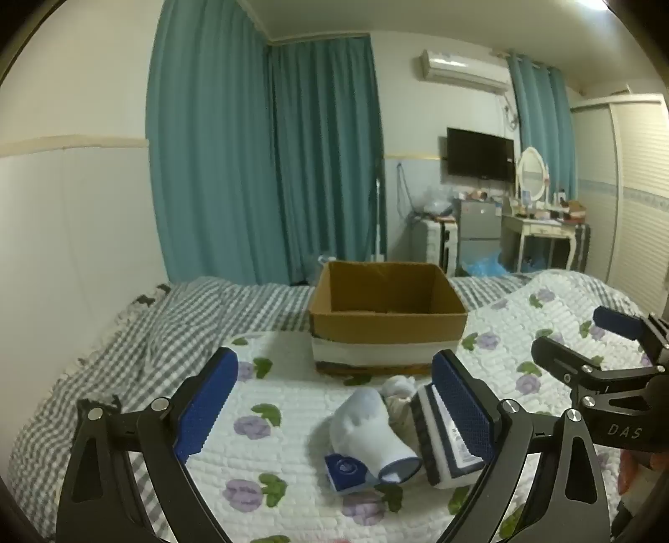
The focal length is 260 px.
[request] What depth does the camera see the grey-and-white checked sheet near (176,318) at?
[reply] ~46.1 cm
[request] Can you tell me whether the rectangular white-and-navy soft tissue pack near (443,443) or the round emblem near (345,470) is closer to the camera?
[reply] The rectangular white-and-navy soft tissue pack
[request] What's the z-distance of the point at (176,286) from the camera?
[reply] ~70.4 cm
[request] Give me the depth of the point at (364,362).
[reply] ~35.5 cm
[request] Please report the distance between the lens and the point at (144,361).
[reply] ~36.4 cm
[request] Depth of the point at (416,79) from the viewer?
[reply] ~172.2 cm
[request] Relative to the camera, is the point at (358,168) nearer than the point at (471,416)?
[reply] No
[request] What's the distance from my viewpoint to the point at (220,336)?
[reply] ~45.9 cm
